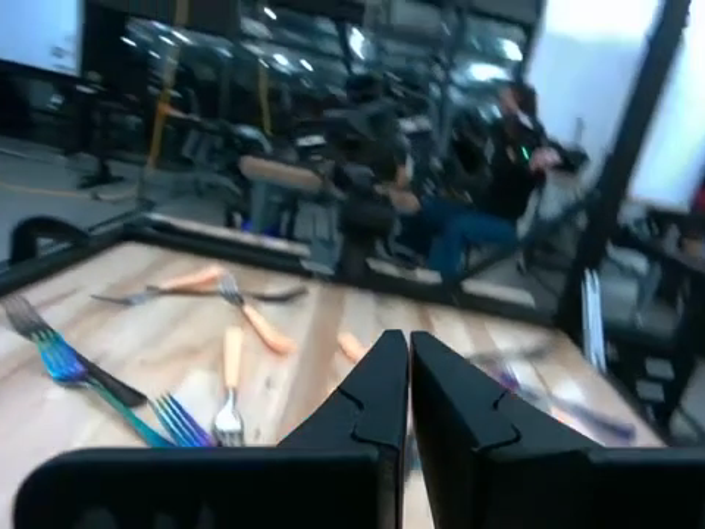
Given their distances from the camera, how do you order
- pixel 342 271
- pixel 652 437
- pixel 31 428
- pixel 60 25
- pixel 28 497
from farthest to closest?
pixel 60 25 > pixel 342 271 > pixel 652 437 > pixel 31 428 > pixel 28 497

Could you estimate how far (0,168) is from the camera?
412.2cm

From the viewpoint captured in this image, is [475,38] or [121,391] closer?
[121,391]

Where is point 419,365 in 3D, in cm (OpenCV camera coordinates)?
(1.2, 1.9, 8.8)

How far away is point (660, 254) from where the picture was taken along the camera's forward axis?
772 mm

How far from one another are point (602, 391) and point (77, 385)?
22.99 inches

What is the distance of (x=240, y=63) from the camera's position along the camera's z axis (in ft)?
14.561

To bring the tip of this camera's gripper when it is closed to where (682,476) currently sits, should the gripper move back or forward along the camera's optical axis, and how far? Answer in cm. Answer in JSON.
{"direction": "back", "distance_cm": 7.4}

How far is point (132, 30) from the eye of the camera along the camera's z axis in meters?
4.299

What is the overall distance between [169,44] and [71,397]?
4.686 m

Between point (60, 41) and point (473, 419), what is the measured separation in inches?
214.13

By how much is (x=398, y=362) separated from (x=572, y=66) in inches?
209.09

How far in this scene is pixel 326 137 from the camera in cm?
57.4

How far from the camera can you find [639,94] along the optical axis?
677 millimetres

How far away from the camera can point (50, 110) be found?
4.643 metres

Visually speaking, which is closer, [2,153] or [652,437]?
[652,437]

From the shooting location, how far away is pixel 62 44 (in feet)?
14.299

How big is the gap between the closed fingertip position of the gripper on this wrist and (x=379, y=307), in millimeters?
607

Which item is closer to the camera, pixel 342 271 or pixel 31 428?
pixel 31 428

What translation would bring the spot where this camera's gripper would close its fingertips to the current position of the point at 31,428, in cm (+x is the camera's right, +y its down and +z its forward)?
(-24.3, 9.8, 23.3)

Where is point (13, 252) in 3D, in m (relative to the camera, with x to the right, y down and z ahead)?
(-0.452, -0.016, 0.641)

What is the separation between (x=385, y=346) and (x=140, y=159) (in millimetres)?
5001

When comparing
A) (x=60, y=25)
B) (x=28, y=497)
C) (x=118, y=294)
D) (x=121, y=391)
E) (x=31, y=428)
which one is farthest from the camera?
(x=60, y=25)

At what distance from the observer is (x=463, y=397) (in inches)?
2.81

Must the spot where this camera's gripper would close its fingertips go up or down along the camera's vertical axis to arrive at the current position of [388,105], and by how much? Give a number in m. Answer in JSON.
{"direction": "up", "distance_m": 0.209}

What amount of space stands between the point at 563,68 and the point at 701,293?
4553mm

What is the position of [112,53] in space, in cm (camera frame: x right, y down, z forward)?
(-217.3, -190.9, 434.1)
